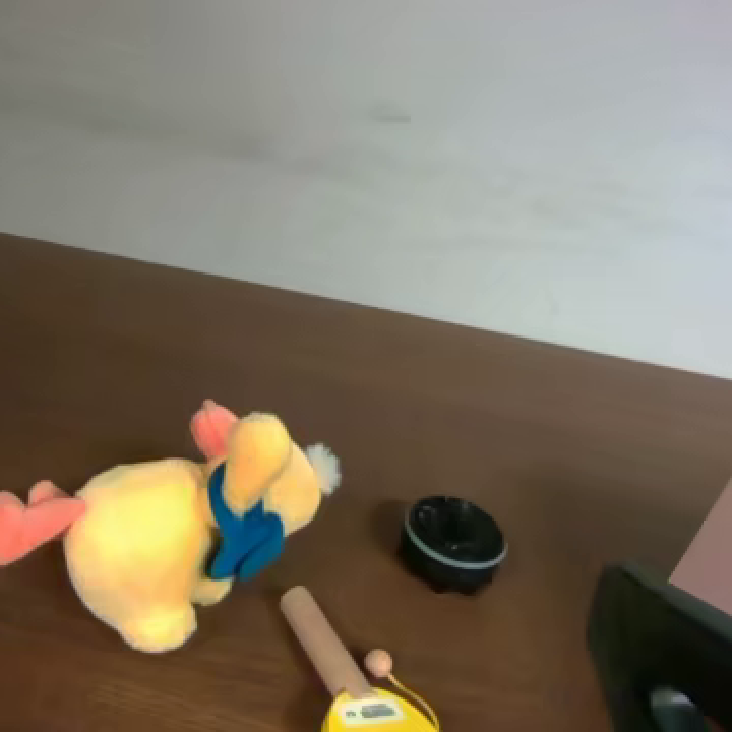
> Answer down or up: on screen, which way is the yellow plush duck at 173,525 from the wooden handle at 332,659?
up
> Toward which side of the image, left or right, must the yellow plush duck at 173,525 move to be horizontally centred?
right
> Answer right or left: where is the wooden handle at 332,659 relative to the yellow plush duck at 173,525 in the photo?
right
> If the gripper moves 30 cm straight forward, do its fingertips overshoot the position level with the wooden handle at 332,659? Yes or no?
yes
